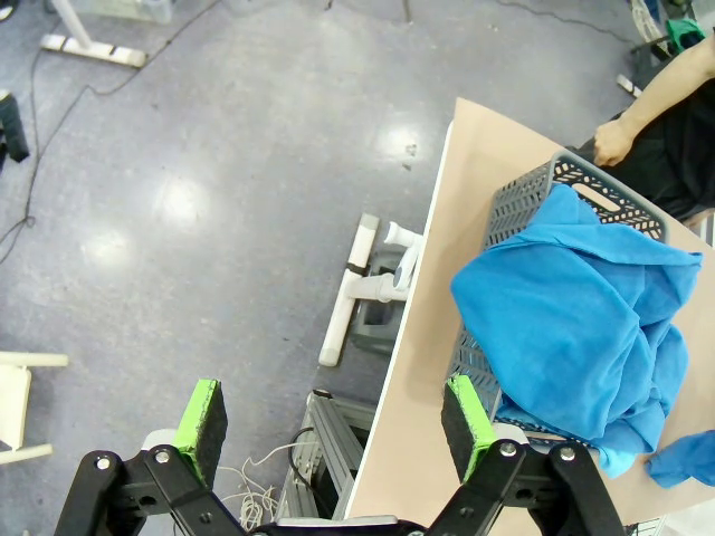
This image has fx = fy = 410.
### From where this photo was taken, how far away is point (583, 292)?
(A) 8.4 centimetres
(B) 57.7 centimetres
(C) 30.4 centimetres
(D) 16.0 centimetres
C

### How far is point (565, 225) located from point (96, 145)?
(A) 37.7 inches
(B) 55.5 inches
B

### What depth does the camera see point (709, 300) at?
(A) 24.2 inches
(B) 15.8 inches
A

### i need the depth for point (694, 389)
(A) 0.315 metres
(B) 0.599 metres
B

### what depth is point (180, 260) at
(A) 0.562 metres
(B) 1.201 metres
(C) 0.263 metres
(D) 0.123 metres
B

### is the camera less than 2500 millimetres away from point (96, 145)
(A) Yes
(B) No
A

